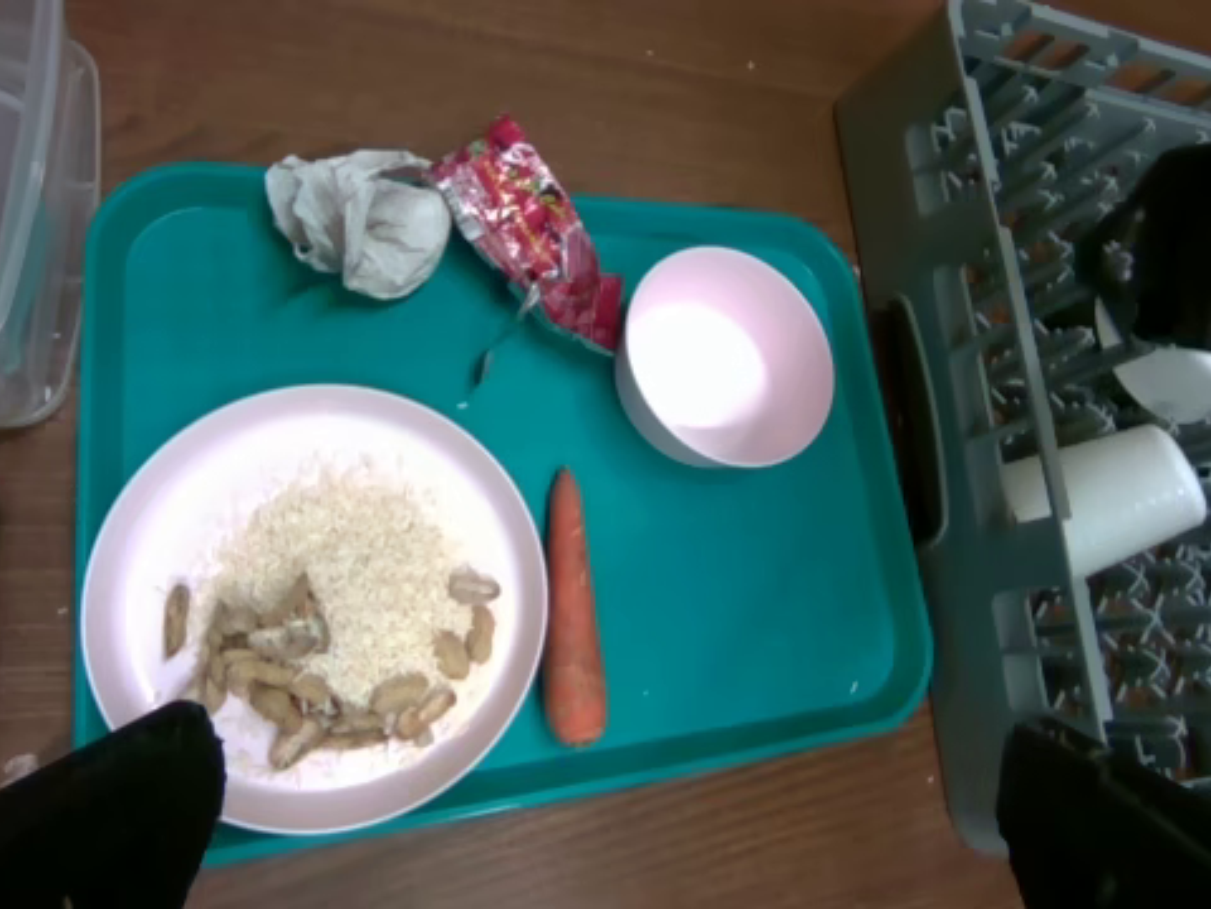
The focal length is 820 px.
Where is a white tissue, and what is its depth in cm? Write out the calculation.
Location: (367, 223)
Edges: (278, 225), (450, 225)
Apparent size = 450 - 278 = 172 px
Real size ≈ 7.7 cm
Depth = focal length × real size / apparent size = 820 × 7.7 / 172 = 36.7 cm
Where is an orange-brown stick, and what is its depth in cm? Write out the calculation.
Location: (573, 667)
Edges: (558, 473), (579, 745)
Apparent size = √((579 - 558)² + (745 - 473)²) = 273 px
Real size ≈ 12.8 cm
Depth = focal length × real size / apparent size = 820 × 12.8 / 273 = 38.4 cm
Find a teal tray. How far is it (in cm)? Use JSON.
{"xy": [765, 632], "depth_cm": 44.0}
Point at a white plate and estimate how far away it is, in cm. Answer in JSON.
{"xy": [283, 430], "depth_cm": 36.2}
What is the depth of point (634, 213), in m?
0.465
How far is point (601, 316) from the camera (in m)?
0.414
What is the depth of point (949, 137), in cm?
48.4
